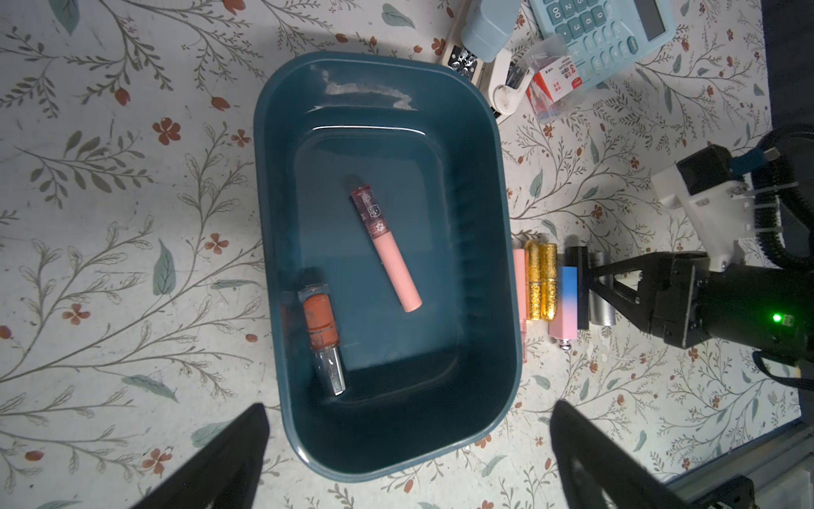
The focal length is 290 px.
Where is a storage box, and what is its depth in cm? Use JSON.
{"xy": [479, 185], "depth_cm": 23.5}
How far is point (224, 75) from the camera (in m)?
0.212
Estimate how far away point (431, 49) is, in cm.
26.9
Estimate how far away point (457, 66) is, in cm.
26.1
